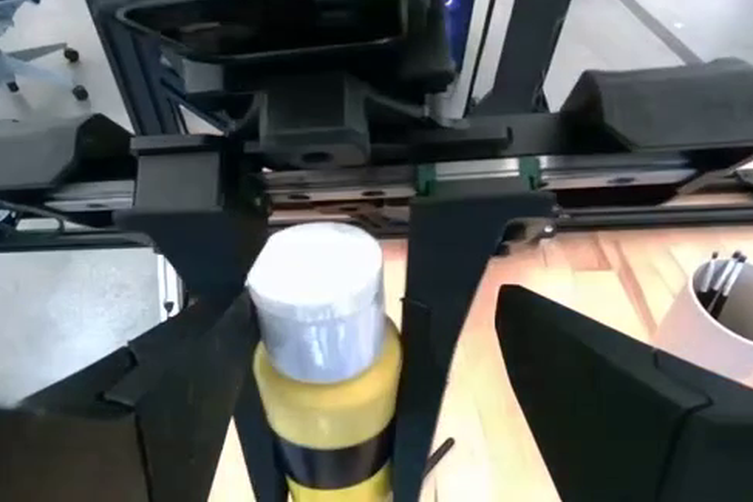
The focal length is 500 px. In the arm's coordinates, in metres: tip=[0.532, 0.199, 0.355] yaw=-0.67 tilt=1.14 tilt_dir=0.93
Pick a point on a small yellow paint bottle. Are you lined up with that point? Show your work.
Small yellow paint bottle: at (322, 386)
Going straight down, the gripper lands at: (380, 306)
Gap right in the image ≈ -0.013 m
Gap up in the image ≈ -0.016 m
Image right, in the arm's axes = (cos(yaw), sin(yaw)) = (cos(-0.67), sin(-0.67)) = (0.784, -0.621)
Image up, in the arm's axes = (-sin(yaw), cos(yaw)) = (0.621, 0.784)
Move = gap right × image right + gap up × image up = -0.013 × (0.784, -0.621) + (-0.016) × (0.621, 0.784) = (-0.020, -0.004) m
Target = tip + move = (0.532, 0.199) + (-0.020, -0.004) = (0.512, 0.195) m
Distance to move = √((-0.020)² + (-0.004)²) = 0.02040 m
Lined up (within 0.02 m)? 0.02040 ≥ 0.02, so no
